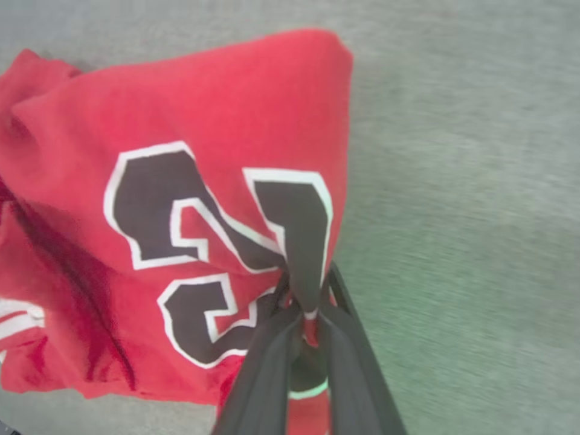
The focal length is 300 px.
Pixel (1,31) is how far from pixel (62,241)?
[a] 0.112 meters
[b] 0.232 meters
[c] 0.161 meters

c

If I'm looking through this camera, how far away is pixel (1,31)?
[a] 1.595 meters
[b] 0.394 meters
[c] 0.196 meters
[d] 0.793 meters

c

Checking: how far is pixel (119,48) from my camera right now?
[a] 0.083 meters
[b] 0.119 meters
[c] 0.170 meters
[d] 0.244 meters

c

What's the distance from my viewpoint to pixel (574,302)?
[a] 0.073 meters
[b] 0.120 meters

b

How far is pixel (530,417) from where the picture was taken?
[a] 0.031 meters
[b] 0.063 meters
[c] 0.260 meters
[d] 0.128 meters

d

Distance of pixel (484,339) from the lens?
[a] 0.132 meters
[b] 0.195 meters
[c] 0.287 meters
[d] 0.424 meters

a

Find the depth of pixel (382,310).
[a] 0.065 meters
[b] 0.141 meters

b

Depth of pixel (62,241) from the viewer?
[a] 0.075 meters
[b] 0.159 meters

b

